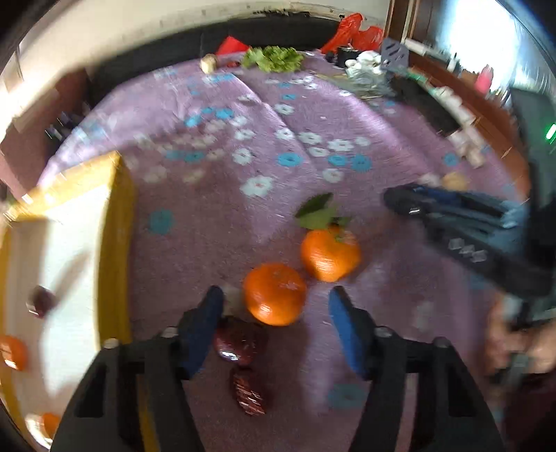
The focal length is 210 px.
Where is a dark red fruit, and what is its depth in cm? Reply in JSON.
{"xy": [238, 341], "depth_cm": 10.0}
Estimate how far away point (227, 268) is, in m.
0.140
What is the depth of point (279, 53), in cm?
32.2
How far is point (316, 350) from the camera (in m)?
0.114
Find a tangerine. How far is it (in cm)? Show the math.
Location: (275, 289)
Opposite edges: (244, 294), (305, 294)
Size in pixels = 305 - 244 = 61 px
Real size ≈ 3.2 cm
Depth = focal length · real size / size in pixels = 210 · 3.2 / 61 = 11.0 cm
